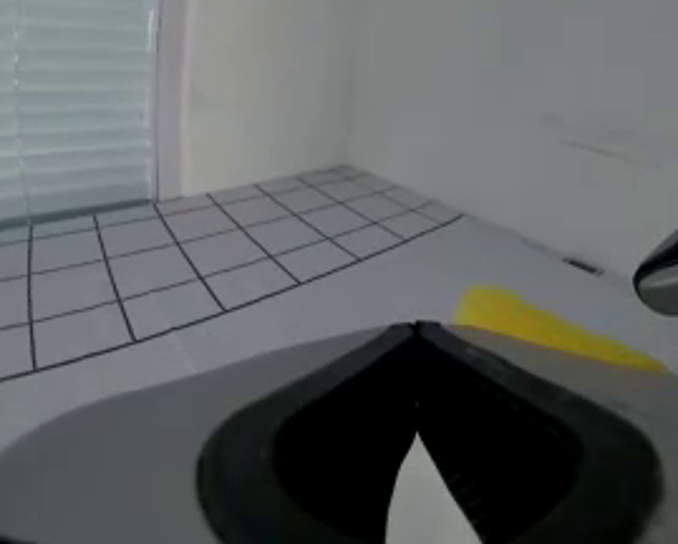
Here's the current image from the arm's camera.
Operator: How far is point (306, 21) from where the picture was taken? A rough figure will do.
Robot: 43 cm.
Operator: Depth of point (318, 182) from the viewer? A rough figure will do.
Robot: 53 cm.
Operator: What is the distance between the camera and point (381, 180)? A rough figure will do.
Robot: 56 cm.
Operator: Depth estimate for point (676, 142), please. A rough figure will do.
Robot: 26 cm.
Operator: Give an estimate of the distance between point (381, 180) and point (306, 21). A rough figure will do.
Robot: 26 cm.
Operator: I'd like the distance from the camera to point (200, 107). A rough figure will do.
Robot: 41 cm.
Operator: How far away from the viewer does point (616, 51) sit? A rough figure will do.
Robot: 27 cm.
